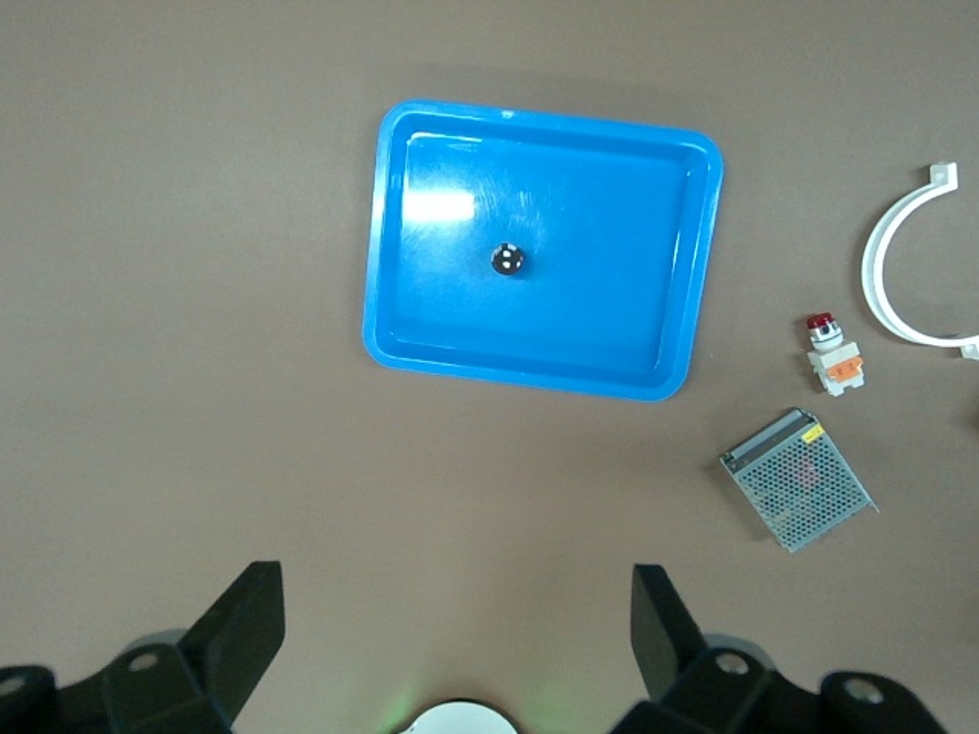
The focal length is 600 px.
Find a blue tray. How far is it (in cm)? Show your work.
Pixel: (606, 205)
Opposite edges: (372, 228), (704, 270)
Apparent span = √((704 - 372)² + (270 - 228)²) = 335 px
Real span ≈ 32.8 cm
Depth = focal length × real span / apparent span = 600 × 32.8 / 335 = 58.7 cm
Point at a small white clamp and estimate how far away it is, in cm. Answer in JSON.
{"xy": [943, 172], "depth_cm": 55.9}
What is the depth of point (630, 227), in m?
0.599
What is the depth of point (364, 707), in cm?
71.8
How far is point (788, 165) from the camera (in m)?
0.584
